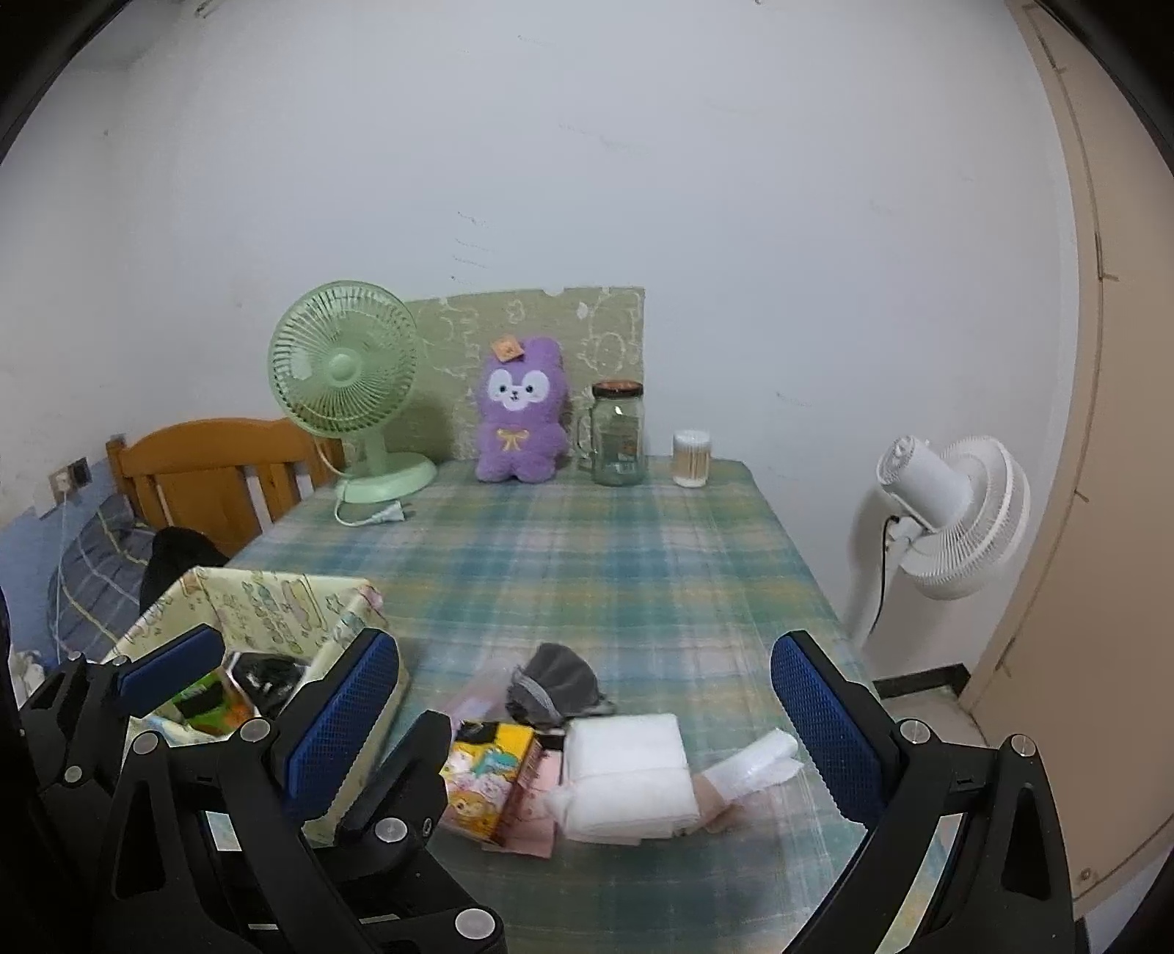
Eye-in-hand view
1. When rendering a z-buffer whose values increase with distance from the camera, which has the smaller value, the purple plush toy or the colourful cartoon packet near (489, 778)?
the colourful cartoon packet
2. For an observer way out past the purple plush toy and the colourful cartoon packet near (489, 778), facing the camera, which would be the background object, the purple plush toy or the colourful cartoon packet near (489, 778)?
the colourful cartoon packet
